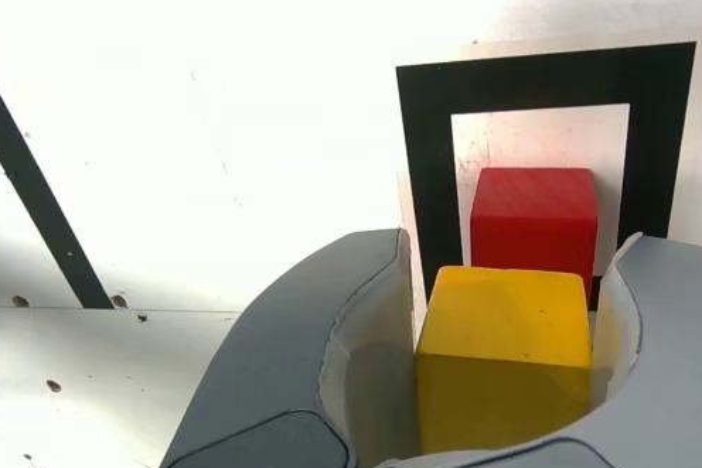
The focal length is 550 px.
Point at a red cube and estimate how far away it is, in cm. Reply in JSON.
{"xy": [534, 219], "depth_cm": 17.2}
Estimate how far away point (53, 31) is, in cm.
21.0
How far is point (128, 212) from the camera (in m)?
0.253
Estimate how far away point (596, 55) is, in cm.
18.0
